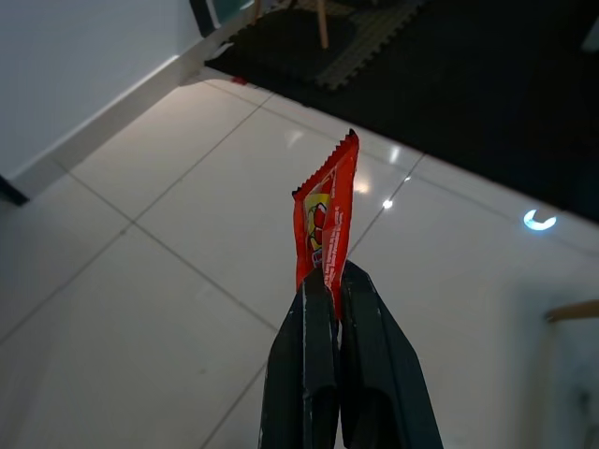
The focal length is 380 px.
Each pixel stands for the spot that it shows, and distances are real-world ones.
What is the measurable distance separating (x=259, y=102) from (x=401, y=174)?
21.22 inches

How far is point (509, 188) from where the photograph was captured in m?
0.972

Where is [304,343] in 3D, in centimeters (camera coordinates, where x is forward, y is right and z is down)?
(7.3, 0.1, 2.4)

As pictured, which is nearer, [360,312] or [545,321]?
[360,312]

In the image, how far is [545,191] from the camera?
3.127ft

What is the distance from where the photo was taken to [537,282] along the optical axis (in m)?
0.848

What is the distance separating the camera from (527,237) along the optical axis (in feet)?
2.934

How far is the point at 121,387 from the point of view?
0.821 metres

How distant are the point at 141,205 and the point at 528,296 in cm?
100.8

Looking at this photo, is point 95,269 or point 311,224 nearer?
point 311,224

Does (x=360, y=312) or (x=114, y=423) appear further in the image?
(x=114, y=423)

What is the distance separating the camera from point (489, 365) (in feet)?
2.647

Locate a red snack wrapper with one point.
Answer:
(325, 214)

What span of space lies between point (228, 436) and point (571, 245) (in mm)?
867

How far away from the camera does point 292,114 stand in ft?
3.971

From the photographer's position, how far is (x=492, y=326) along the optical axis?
0.825 meters

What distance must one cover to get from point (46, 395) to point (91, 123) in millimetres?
789

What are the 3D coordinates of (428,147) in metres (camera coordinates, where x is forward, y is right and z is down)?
(1.076, 0.365, -0.206)
